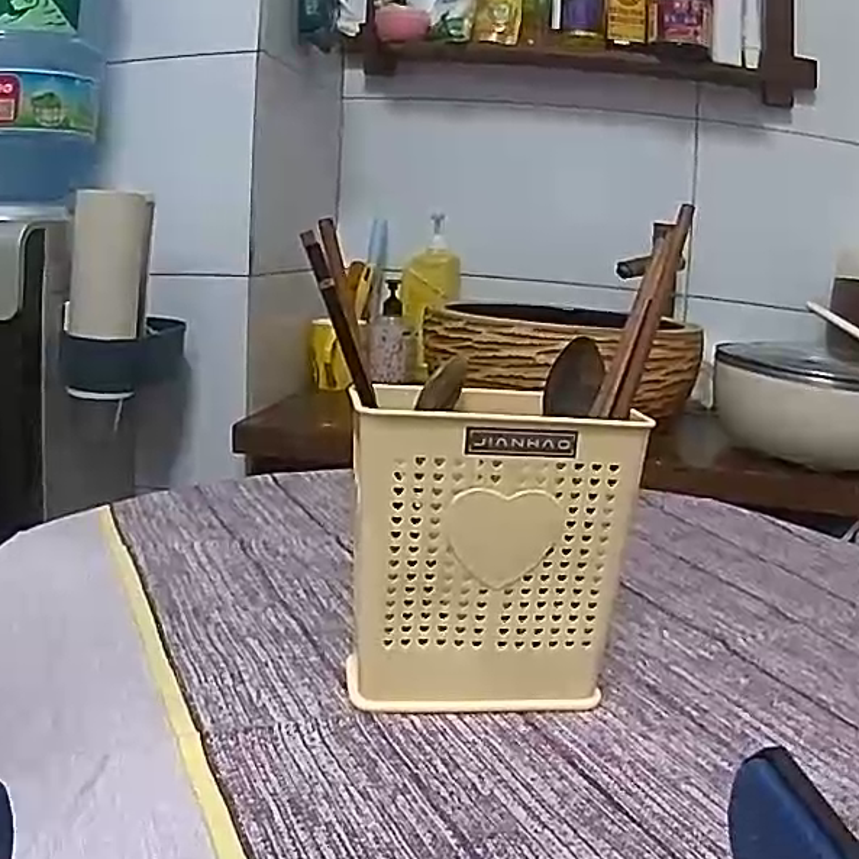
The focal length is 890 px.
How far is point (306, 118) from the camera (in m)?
1.228
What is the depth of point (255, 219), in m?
1.103
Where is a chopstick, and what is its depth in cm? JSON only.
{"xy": [312, 244], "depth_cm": 41.9}
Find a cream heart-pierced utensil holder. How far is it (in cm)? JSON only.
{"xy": [490, 506], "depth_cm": 40.8}
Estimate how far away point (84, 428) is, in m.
1.012
